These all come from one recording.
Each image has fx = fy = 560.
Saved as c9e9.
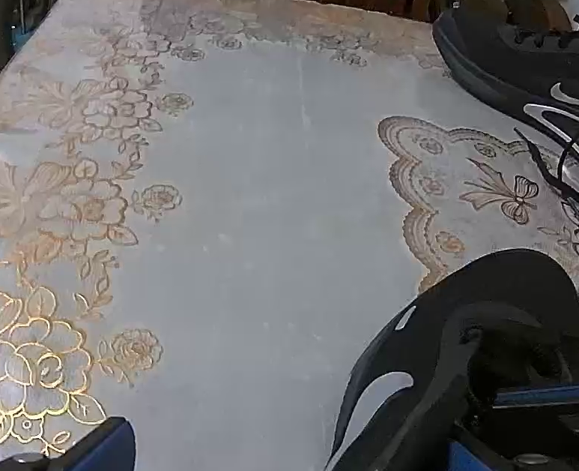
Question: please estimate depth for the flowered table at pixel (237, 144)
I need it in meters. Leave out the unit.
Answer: 0.402

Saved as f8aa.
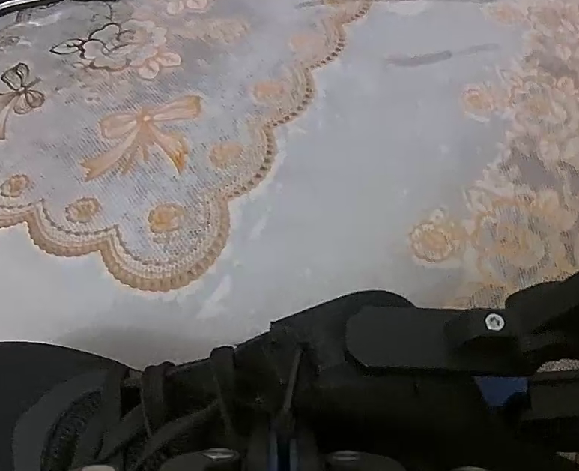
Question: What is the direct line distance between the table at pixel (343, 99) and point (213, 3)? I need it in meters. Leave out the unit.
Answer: 0.152

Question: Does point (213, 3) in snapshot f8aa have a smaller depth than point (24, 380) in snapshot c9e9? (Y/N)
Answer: N

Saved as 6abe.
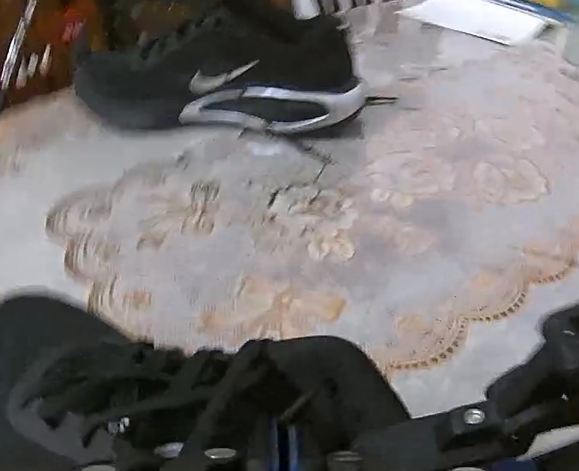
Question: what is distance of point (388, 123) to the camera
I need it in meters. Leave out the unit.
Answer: 0.530

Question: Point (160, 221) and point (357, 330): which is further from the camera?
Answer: point (160, 221)

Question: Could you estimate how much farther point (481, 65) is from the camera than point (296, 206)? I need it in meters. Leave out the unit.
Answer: 0.223

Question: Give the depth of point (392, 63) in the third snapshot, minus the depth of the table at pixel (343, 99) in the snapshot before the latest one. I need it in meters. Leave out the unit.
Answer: 0.295

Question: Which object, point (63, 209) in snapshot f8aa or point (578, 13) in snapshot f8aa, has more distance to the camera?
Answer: point (578, 13) in snapshot f8aa

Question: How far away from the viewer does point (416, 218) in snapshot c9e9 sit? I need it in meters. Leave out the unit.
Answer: 0.375

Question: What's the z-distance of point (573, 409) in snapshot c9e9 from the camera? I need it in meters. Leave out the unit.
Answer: 0.161

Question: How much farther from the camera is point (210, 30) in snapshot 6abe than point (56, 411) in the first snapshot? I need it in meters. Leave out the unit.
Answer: 0.226

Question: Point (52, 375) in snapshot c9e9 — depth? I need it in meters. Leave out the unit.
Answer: 0.249

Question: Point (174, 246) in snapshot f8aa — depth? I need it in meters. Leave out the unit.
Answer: 0.298

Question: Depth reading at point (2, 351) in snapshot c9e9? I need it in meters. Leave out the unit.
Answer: 0.253

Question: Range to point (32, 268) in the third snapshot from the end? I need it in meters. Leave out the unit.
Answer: 0.293

